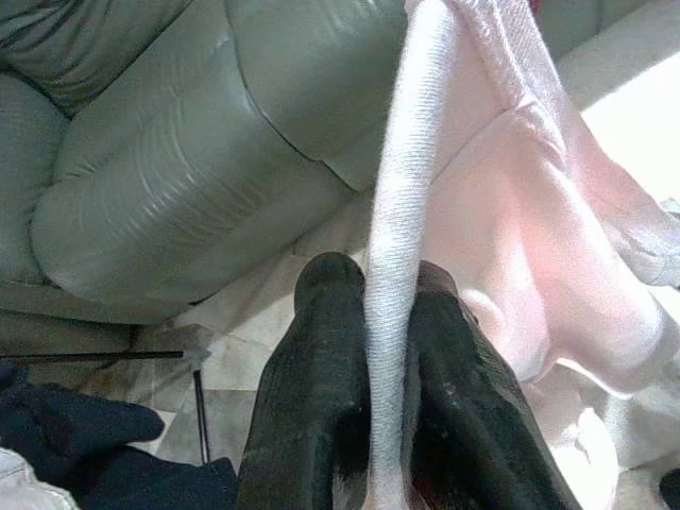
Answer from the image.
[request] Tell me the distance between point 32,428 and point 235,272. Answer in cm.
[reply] 62.4 cm
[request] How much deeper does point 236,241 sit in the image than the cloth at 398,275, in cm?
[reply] 80.3 cm
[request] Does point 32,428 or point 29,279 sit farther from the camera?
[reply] Point 29,279
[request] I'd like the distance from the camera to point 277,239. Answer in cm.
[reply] 93.1 cm
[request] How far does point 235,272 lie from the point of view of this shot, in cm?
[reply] 97.6 cm
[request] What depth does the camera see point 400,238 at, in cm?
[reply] 6.8 cm
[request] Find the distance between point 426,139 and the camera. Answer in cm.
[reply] 6.9 cm
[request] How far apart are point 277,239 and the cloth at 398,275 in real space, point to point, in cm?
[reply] 87.7 cm
